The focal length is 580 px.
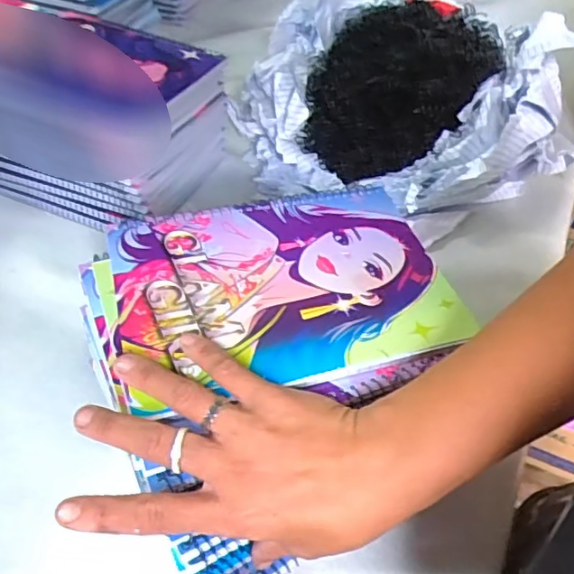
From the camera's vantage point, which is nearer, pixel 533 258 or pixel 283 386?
pixel 283 386

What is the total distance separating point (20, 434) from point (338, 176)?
1.096 ft

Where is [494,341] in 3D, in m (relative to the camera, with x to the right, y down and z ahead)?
(0.096, 0.025, 0.267)

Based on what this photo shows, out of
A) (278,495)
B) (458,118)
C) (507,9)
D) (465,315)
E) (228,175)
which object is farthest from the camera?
(507,9)

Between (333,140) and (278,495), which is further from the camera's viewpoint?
(333,140)

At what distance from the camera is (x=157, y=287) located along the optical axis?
13.64 inches

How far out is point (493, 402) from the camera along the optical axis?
258 millimetres

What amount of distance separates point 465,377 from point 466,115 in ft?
1.12

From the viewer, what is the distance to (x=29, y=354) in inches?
17.79

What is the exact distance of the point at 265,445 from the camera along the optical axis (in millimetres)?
270

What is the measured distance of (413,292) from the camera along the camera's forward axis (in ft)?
1.15

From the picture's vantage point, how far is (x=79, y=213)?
0.55m

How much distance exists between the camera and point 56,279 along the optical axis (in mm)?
507

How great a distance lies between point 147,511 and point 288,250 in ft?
0.59

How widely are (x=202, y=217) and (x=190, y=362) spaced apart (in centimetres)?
11.6

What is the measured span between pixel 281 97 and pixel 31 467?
0.40 metres

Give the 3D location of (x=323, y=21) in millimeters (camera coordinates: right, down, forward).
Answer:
(38, -277, 602)

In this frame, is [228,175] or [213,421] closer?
[213,421]

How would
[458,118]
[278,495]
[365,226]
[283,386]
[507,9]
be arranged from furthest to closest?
[507,9] → [458,118] → [365,226] → [283,386] → [278,495]

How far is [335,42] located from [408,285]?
343mm

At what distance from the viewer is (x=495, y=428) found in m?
0.26

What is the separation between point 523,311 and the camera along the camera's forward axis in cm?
27.3

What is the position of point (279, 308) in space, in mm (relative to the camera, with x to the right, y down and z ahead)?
(-5, 13, 341)
